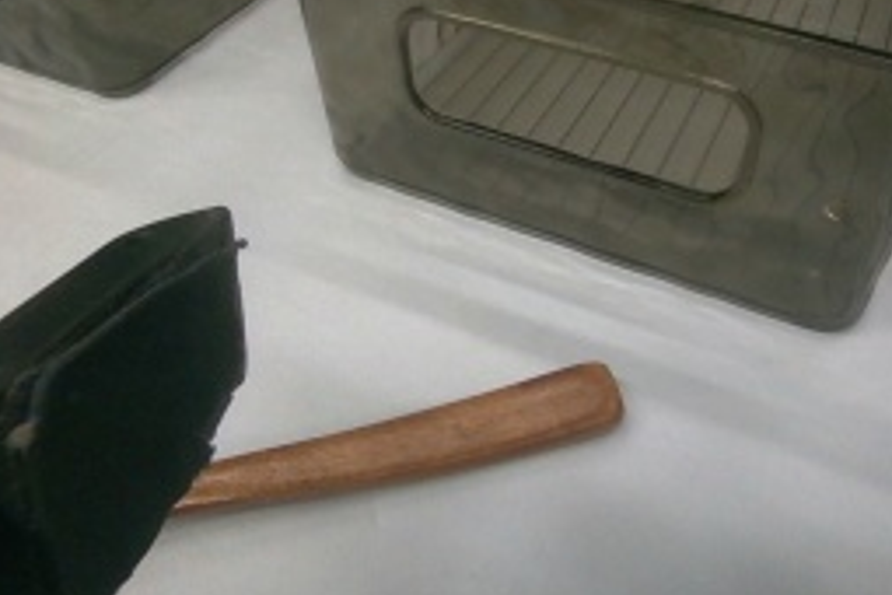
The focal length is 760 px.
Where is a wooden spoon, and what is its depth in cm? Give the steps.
Location: (404, 442)
Edges: (390, 421), (406, 481)
Apparent size = √((406 − 390)² + (481 − 421)²) = 62 px
True size ≈ 1.3 cm
Distance = focal length × true size / apparent size = 760 × 1.3 / 62 = 15.9 cm
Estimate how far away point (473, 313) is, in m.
0.188
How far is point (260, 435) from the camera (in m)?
0.165
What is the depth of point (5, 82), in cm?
26.4
